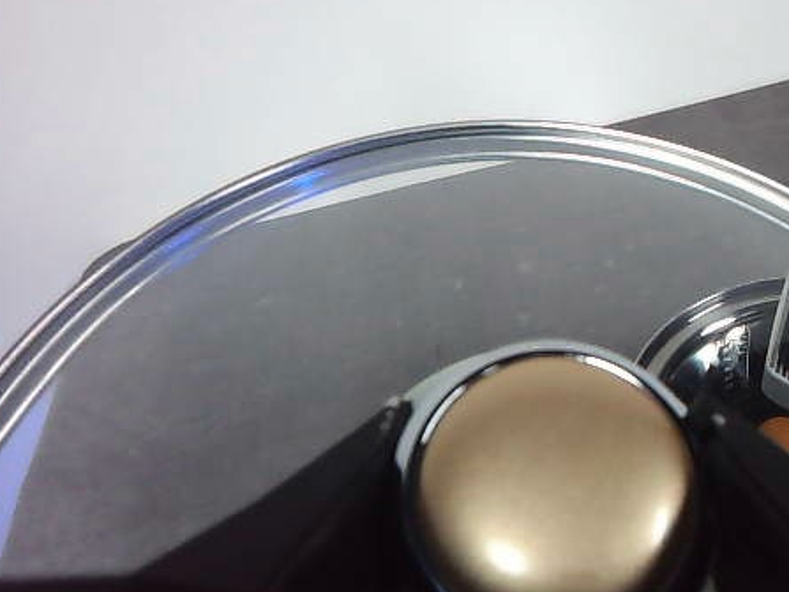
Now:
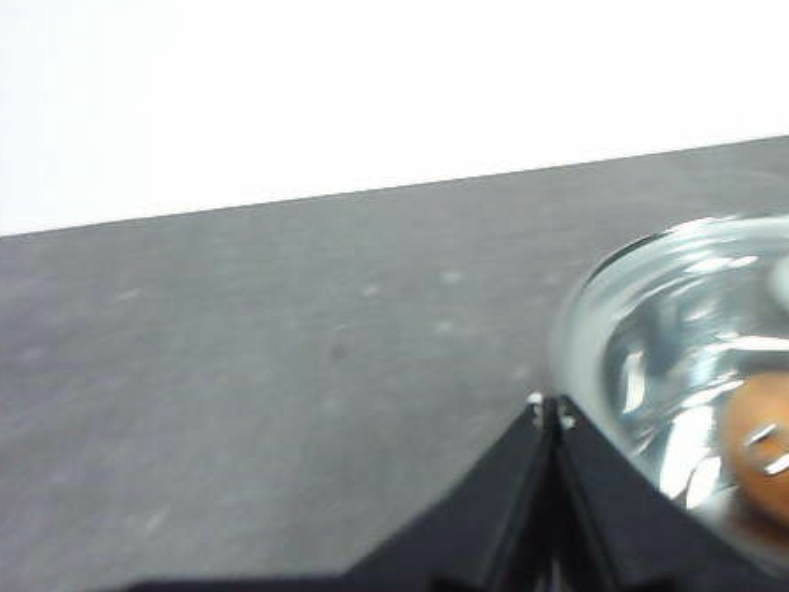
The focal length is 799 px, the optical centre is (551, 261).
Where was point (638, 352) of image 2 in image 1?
hidden
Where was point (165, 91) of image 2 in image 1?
[260, 114]
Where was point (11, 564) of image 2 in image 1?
hidden
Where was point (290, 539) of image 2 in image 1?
hidden
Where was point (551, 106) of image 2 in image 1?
[601, 75]
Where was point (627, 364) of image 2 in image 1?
hidden
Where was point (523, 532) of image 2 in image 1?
on the gripper
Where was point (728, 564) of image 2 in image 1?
on the gripper
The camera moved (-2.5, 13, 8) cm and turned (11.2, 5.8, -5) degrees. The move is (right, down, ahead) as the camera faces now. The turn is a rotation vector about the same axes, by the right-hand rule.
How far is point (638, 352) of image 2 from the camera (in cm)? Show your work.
In image 1: hidden, so can't triangulate
Depth ≈ 37.2 cm
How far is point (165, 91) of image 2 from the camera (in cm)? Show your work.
In image 1: (260, 114)
Lens distortion: small
With the camera's turn undone = (260, 114) rotated by (-11.2, -5.8, 5) degrees = (179, 240)
Shift in y = 240 − 91 = 149 px
Pixels from centre = 240 − 261 = -21 px
Depth = (focal length × move down − pixels from centre × move ahead) ÷ shift = (799 × 13 − (-21) × 8) ÷ 149 = (10387 − (-168)) ÷ 149 = 10555 ÷ 149 = 70.8 cm
